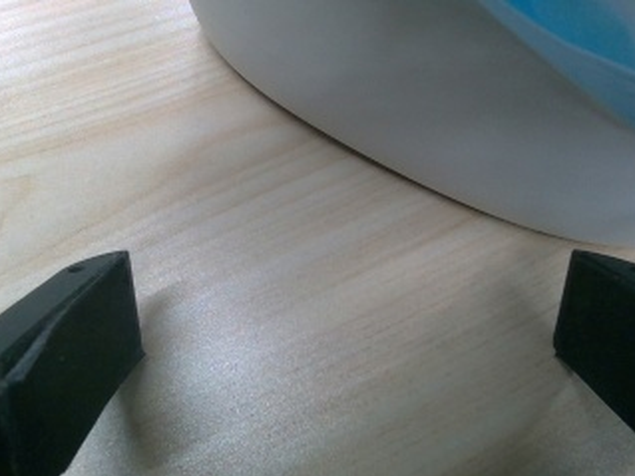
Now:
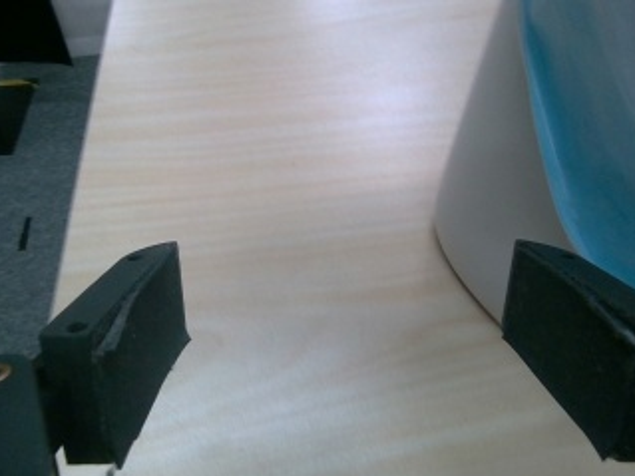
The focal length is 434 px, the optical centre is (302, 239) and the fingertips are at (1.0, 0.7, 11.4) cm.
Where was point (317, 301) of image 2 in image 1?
[25, 155]
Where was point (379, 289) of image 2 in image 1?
[124, 116]
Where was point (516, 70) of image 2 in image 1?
out of view
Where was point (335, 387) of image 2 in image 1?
[58, 261]
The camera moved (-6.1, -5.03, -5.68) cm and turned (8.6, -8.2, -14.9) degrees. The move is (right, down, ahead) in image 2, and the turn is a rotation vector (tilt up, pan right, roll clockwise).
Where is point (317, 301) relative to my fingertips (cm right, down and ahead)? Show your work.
Match in image 1: (25, 155)
Lens distortion: small
With the camera's turn undone = (25, 155) rotated by (-8.6, 8.2, 14.9) degrees = (130, 170)
Parallax in x = 130 - 317 = -187 px
Pixels from centre = 130 - 302 = -172 px
Depth = (focal length * move right - pixels from centre * move ahead) / parallax = (434 * (-6.1) - (-172) * (-5.68)) / (-187) = (-2647.4 - 976.96) / (-187) = -3624.36 / (-187) = 19.4 cm
Right of the camera = (x - centre x) * depth / focal length = (317 - 302) * 19.4 / 434 = 0.7 cm
Down from the camera = (y - centre y) * depth / focal length = (301 - 239) * 19.4 / 434 = 2.8 cm
From the fingertips = (right, down, depth) - fingertips = (0.7, 2.8, 19.4) - (1.0, 0.7, 11.4) = (-0.3, 2.1, 8.0) cm
Is that point where the fingertips would close? no
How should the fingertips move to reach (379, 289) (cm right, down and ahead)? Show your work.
Match in image 1: (124, 116)
Lens distortion: small
With the camera's turn undone = (124, 116) rotated by (-8.6, 8.2, 14.9) degrees = (223, 157)
Parallax in x = 223 - 379 = -156 px
Pixels from centre = 223 - 302 = -79 px
Depth = (focal length * move right - pixels from centre * move ahead) / parallax = (434 * (-6.1) - (-79) * (-5.68)) / (-156) = (-2647.4 - 448.72) / (-156) = -3096.12 / (-156) = 19.8 cm
Right of the camera = (x - centre x) * depth / focal length = (379 - 302) * 19.8 / 434 = 3.5 cm
Down from the camera = (y - centre y) * depth / focal length = (289 - 239) * 19.8 / 434 = 2.3 cm
From the fingertips = (right, down, depth) - fingertips = (3.5, 2.3, 19.8) - (1.0, 0.7, 11.4) = (2.5, 1.6, 8.4) cm
Is that point where the fingertips would close? no
